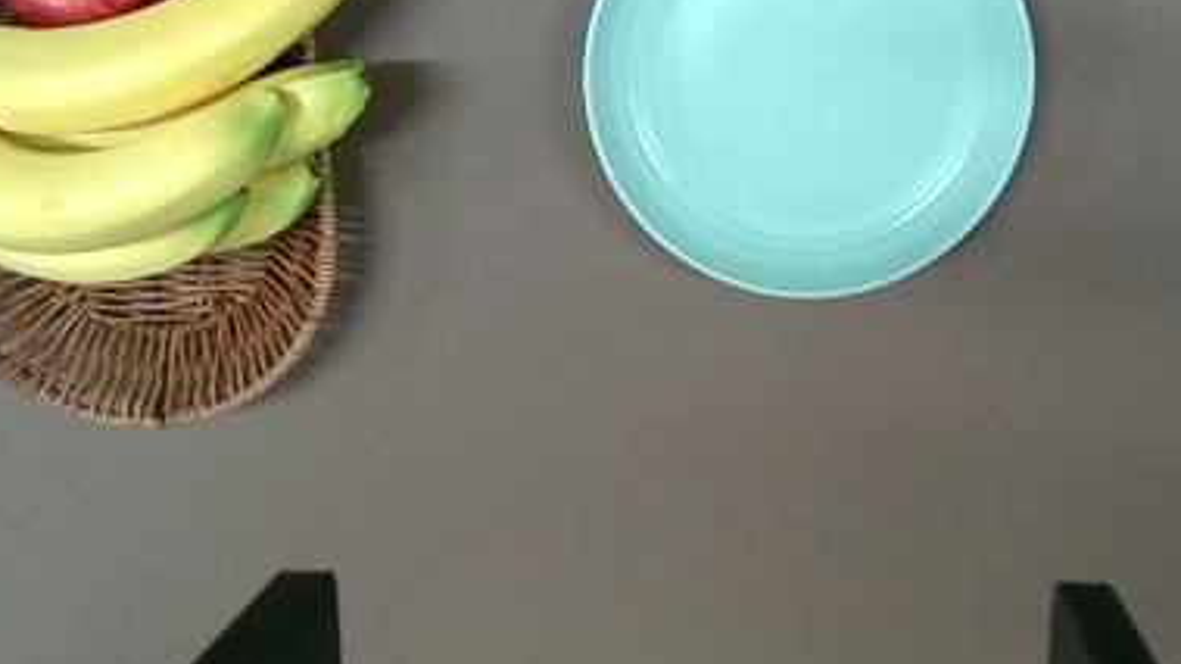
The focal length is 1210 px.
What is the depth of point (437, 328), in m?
0.594
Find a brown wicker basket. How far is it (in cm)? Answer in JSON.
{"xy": [185, 344], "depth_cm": 58.4}
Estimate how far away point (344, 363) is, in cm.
60.0
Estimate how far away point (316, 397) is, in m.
0.605
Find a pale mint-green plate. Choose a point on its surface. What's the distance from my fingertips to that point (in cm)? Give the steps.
Where the fingertips would meet: pixel (697, 650), depth ≈ 16.4 cm
Pale mint-green plate: pixel (808, 54), depth ≈ 55.3 cm
Forward = object depth - fingertip depth = 55.3 - 16.4 = 38.9 cm
Right of the fingertips ≈ 2.7 cm
Down from the fingertips ≈ -12.6 cm
Straight-line distance = √(forward² + right² + down²) = √(38.9² + 2.7² + (-12.6)²) = 41.0 cm
